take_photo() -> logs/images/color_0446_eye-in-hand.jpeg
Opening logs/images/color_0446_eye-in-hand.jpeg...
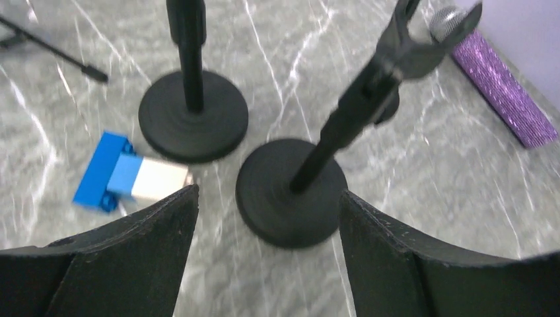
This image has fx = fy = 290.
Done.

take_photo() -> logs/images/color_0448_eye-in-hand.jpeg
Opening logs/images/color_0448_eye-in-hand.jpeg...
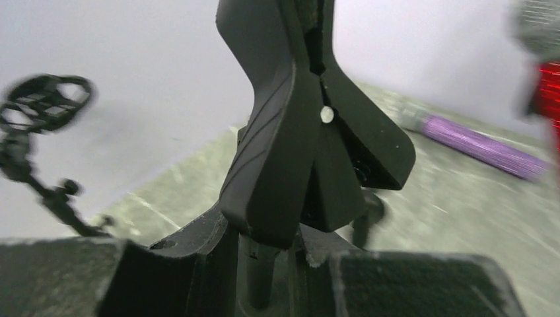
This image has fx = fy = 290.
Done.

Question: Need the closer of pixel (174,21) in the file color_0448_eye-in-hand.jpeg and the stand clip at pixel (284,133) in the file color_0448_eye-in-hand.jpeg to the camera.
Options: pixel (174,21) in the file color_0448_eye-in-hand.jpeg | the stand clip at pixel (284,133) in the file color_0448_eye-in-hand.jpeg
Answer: the stand clip at pixel (284,133) in the file color_0448_eye-in-hand.jpeg

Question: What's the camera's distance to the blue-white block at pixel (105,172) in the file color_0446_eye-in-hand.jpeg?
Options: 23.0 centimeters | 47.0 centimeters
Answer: 23.0 centimeters

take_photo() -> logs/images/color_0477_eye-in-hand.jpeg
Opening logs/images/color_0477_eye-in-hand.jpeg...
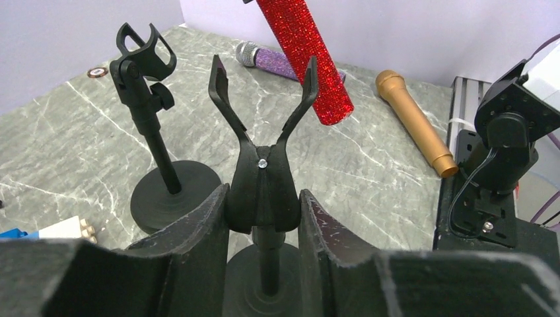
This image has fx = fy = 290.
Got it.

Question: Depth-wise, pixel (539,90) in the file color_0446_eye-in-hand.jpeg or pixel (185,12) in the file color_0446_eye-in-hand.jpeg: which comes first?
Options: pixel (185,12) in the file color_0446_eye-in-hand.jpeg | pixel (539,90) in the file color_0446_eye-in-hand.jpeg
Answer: pixel (185,12) in the file color_0446_eye-in-hand.jpeg

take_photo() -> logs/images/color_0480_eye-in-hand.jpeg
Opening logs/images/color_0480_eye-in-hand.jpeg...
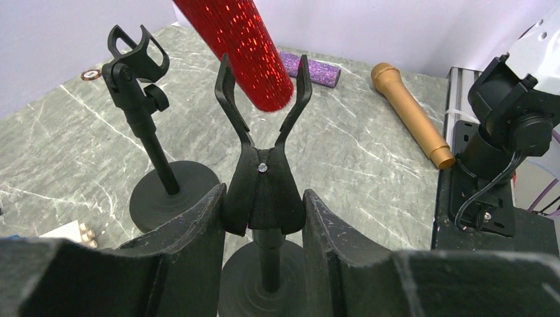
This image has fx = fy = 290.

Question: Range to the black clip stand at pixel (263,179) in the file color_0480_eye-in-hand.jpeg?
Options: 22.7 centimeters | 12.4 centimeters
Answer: 12.4 centimeters

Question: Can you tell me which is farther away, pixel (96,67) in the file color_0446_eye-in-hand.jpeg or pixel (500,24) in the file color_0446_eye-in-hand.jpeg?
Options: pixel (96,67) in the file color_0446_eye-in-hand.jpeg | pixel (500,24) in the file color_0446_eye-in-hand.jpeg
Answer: pixel (500,24) in the file color_0446_eye-in-hand.jpeg

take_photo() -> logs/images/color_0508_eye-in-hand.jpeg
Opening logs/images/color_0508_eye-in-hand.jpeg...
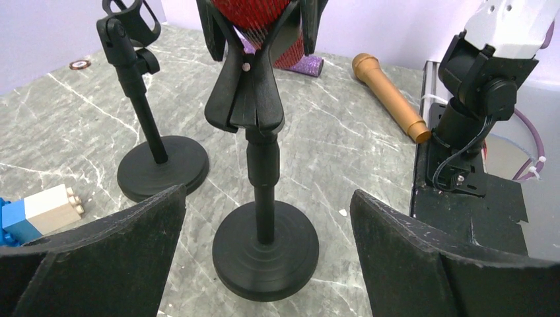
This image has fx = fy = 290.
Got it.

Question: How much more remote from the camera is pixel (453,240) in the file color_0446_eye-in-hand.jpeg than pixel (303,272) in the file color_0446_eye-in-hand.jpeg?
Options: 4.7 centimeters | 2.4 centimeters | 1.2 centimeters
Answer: 4.7 centimeters

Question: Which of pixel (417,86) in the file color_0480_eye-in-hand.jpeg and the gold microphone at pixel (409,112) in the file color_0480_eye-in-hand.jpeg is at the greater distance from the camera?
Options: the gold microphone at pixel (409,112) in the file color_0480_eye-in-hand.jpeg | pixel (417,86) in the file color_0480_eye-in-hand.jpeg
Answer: pixel (417,86) in the file color_0480_eye-in-hand.jpeg

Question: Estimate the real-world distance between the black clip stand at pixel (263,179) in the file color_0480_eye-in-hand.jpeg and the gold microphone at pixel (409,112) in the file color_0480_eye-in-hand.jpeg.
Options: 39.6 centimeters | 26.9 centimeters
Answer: 39.6 centimeters

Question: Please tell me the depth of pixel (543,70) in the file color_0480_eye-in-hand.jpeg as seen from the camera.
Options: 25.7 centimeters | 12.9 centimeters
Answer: 25.7 centimeters

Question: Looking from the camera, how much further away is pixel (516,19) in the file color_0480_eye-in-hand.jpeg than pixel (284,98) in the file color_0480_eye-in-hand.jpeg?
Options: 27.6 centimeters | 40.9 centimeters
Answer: 27.6 centimeters

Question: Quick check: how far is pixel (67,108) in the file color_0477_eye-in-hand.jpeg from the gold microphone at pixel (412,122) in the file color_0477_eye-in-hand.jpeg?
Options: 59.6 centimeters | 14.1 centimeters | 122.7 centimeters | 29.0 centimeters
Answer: 59.6 centimeters

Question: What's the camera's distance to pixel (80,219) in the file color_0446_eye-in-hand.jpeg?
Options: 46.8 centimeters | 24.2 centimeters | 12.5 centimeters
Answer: 24.2 centimeters

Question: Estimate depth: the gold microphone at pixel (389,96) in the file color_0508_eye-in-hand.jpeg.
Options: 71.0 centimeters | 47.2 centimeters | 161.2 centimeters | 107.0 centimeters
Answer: 47.2 centimeters

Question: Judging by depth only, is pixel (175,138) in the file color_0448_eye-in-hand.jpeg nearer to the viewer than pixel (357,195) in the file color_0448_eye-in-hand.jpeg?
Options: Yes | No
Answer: No

